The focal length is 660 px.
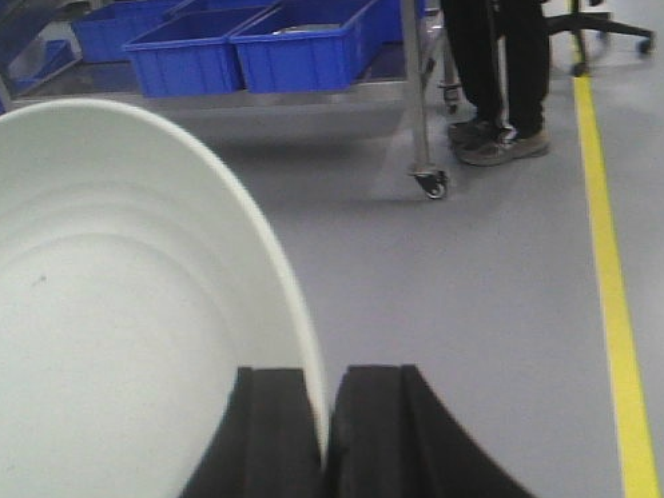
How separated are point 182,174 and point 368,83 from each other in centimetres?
174.6

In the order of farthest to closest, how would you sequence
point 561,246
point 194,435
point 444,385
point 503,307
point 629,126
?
point 629,126
point 561,246
point 503,307
point 444,385
point 194,435

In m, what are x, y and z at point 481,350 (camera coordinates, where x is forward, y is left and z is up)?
(1.483, -0.330, -0.225)

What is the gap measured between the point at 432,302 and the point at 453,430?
1574 millimetres

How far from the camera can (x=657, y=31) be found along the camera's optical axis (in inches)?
114.79

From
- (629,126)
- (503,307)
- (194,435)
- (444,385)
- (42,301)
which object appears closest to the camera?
(194,435)

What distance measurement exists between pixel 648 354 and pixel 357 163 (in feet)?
4.010

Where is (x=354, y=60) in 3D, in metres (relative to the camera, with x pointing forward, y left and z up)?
(1.891, -0.064, 0.541)

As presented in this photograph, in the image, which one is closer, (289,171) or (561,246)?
(561,246)

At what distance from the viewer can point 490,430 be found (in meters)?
1.303

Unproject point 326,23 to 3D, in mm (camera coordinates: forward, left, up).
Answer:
(2205, 19, 756)

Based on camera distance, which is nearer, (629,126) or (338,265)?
(338,265)

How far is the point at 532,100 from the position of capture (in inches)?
80.34

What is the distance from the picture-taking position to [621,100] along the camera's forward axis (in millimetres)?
2408

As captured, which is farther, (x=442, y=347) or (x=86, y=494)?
(x=442, y=347)

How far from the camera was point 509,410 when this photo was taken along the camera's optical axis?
1335 mm

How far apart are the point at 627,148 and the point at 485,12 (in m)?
0.658

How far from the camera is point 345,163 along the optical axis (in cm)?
236.3

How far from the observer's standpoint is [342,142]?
251.4cm

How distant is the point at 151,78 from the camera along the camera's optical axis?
2.041 meters

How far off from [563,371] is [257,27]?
1.329 m

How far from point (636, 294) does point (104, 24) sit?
2058mm

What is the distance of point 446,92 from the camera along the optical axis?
253.0 cm
